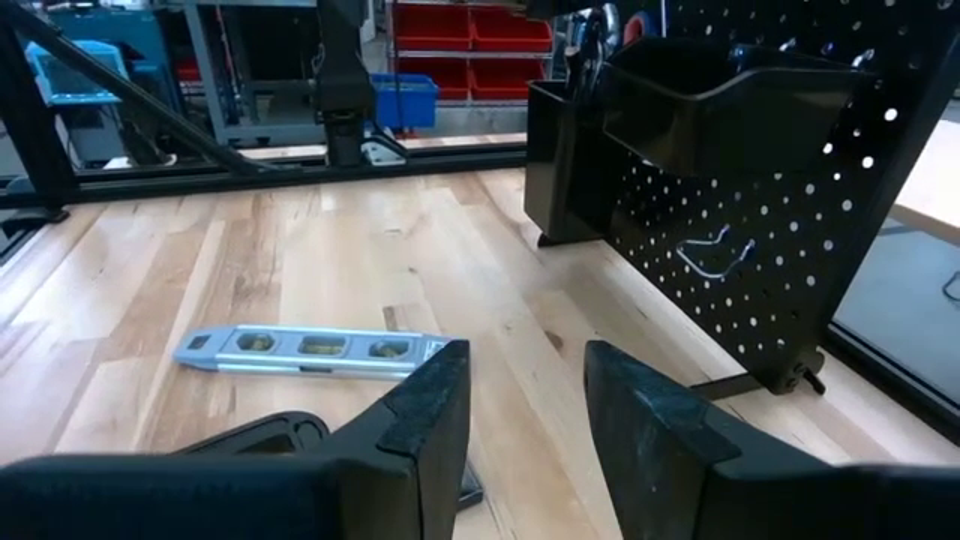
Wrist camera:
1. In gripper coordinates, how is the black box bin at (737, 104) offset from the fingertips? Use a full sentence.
I can touch the black box bin at (737, 104) with my fingertips by moving 111mm to the right, 50mm up and 148mm forward.
